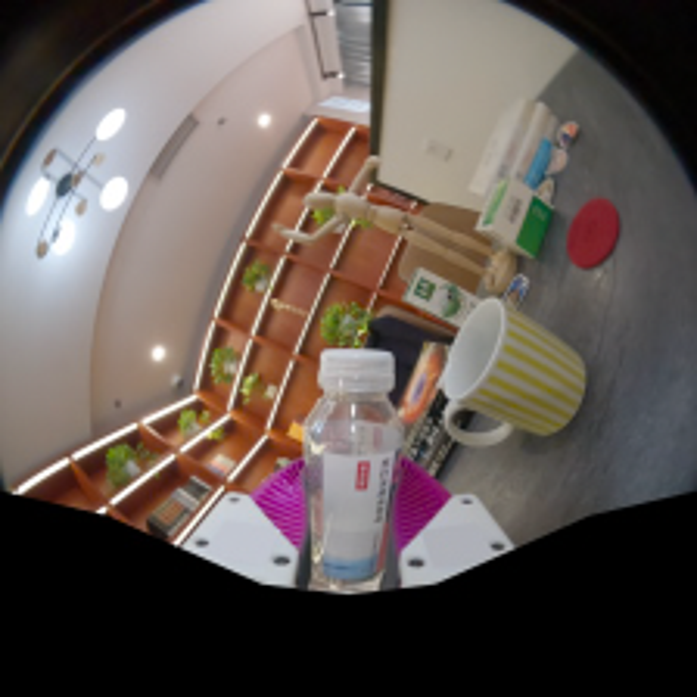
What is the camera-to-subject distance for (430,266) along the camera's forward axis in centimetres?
95.0

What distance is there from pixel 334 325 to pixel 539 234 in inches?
81.30

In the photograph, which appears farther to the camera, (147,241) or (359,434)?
(147,241)

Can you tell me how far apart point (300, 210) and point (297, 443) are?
2.275m

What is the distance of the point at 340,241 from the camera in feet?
7.383

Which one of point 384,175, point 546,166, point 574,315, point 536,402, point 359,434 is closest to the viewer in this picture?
point 359,434

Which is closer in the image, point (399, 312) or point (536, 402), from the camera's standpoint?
point (536, 402)

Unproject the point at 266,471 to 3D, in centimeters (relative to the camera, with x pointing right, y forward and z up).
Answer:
(-78.0, 224.6, -115.2)

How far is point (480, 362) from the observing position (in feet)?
0.652

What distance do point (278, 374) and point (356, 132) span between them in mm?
2652

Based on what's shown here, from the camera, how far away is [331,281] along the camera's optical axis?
2.428 m

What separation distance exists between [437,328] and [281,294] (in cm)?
185.5

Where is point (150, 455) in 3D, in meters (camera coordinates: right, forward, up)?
(-1.439, 1.434, -0.786)

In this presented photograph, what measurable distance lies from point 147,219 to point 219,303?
1177 millimetres

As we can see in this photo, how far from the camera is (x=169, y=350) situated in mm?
2068

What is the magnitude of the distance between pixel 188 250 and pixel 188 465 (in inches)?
65.46

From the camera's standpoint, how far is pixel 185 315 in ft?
6.918

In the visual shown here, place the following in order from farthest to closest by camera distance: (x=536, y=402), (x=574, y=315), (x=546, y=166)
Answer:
(x=546, y=166), (x=574, y=315), (x=536, y=402)

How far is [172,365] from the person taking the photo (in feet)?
7.174

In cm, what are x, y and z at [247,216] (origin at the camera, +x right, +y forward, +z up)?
(-100.5, 230.0, 127.6)

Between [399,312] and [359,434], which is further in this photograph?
[399,312]

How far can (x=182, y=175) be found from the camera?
128.5cm

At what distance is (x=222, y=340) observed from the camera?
2566 mm
